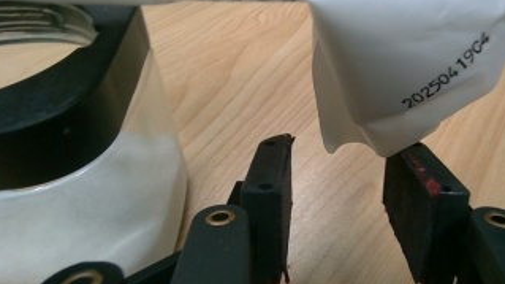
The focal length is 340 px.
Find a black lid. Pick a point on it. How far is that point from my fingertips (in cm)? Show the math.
Where the fingertips would meet: at (335, 167), depth ≈ 11.4 cm
Black lid: at (45, 122), depth ≈ 6.4 cm
Ahead = object depth - fingertip depth = 6.4 - 11.4 = -5.0 cm
Right of the fingertips ≈ -5.8 cm
Down from the fingertips ≈ -1.2 cm
Distance = √(ahead² + right² + down²) = √((-5.0)² + (-5.8)² + (-1.2)²) = 7.8 cm
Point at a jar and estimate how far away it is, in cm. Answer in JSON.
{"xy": [78, 175], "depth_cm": 7.9}
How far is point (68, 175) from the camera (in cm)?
7.5
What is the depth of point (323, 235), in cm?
14.2
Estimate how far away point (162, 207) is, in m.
0.109
